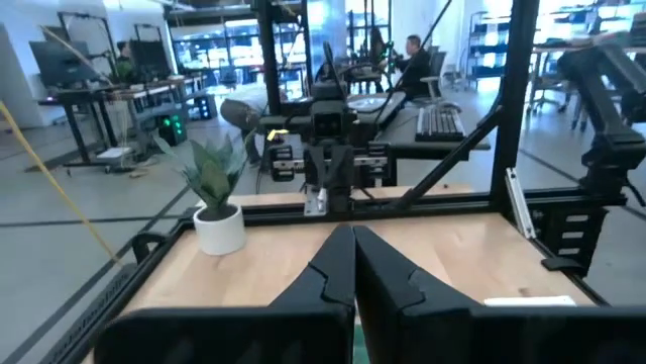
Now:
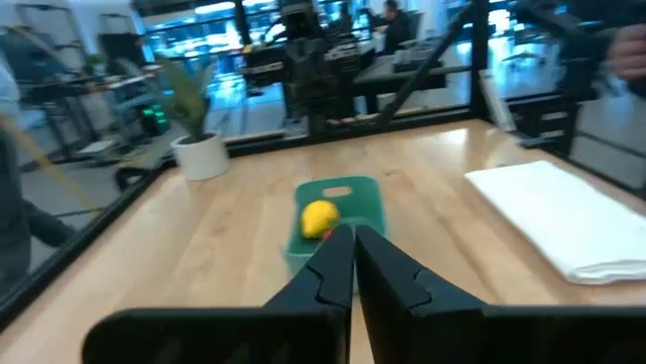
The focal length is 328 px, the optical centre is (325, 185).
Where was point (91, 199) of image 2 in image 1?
[102, 207]
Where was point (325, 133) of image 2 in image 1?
[344, 213]
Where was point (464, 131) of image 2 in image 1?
[483, 227]
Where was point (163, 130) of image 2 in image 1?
[179, 141]
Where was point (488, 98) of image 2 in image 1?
[512, 196]
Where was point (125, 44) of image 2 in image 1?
[153, 52]
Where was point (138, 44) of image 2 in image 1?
[166, 54]
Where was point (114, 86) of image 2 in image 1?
[138, 95]
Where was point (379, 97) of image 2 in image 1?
[398, 161]
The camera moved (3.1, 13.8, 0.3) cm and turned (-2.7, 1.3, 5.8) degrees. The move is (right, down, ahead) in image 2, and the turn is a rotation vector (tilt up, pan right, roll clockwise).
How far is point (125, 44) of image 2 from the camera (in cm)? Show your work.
Same point in image 1: (153, 52)
Lens distortion: small
Corrected for the turn = (153, 52) rotated by (2.7, -1.3, -5.8) degrees = (126, 51)
Parallax in y = 51 - 44 = 7 px, too small to triangulate
Depth ≈ 440.4 cm
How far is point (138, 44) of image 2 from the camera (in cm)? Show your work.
Same point in image 1: (166, 54)
Lens distortion: small
Corrected for the turn = (166, 54) rotated by (2.7, -1.3, -5.8) degrees = (140, 52)
Parallax in y = 52 - 44 = 8 px, too small to triangulate
Depth ≈ 443.3 cm
